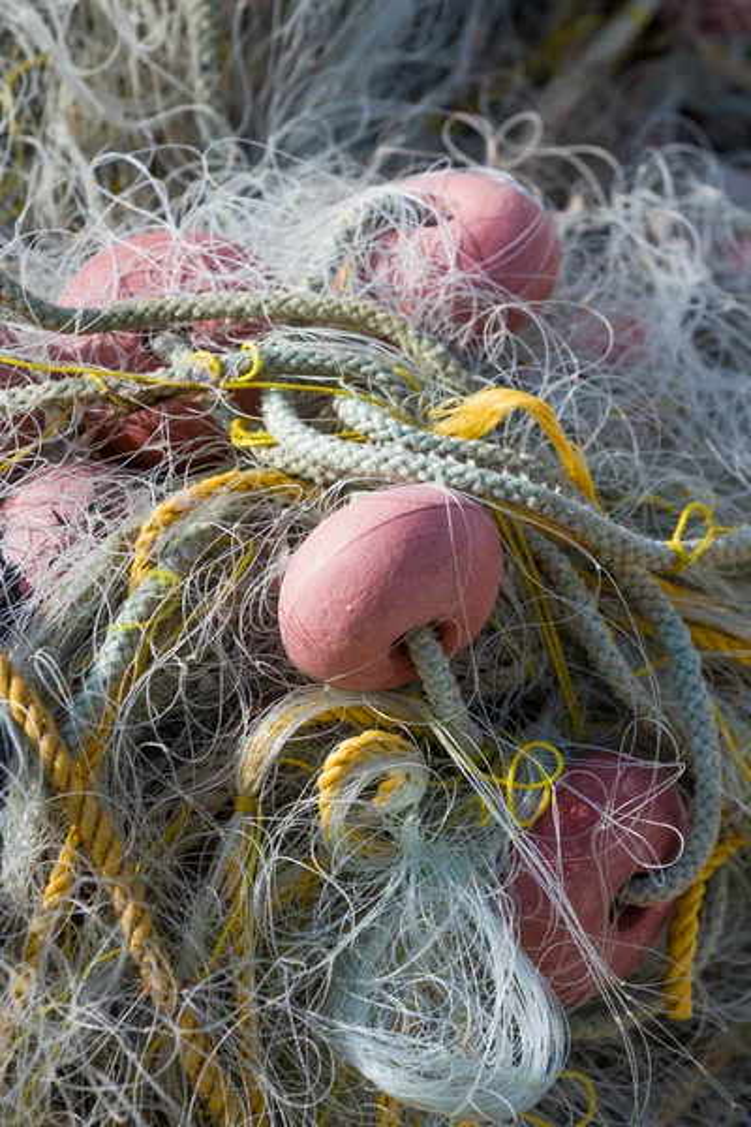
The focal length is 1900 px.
What's the camera's distance to the loop of rope at (368,759)? A rough figure will do.
34 in
The spot at pixel (744,787) vs the spot at pixel (98,153): is the first one nearer the camera? (yes/no)
yes
Guess how far the pink buoy float at (597,868) is from the lens. A rough figure will do.
35 in
Taking the spot at pixel (344,577) as the reference, how far behind it is the spot at pixel (513,209) in depth? A rough figure will do.
7 in
what is distance between the loop of rope at (368,759) and the pink buoy float at (597,868)
A rough figure will do.
5 in
